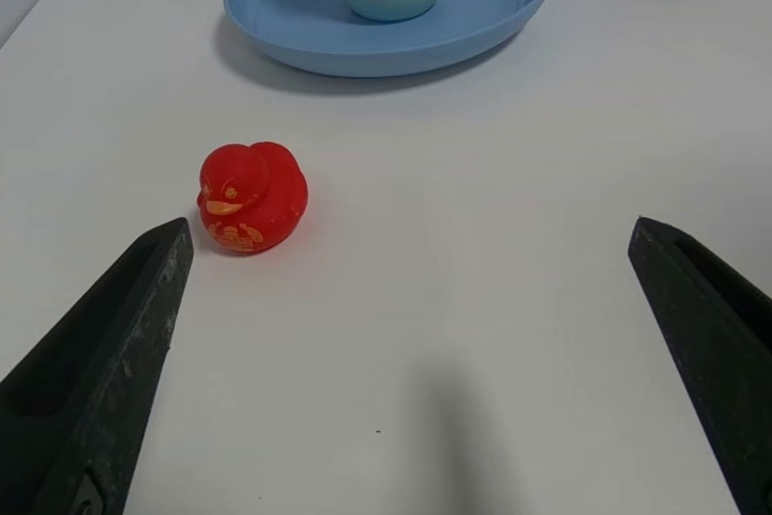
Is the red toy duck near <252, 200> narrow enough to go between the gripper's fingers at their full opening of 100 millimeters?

Yes.

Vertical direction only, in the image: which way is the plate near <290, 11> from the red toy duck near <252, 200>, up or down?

Up.

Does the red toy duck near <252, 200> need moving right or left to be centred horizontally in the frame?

Right.

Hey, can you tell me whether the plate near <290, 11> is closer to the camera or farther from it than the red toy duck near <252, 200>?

Farther.

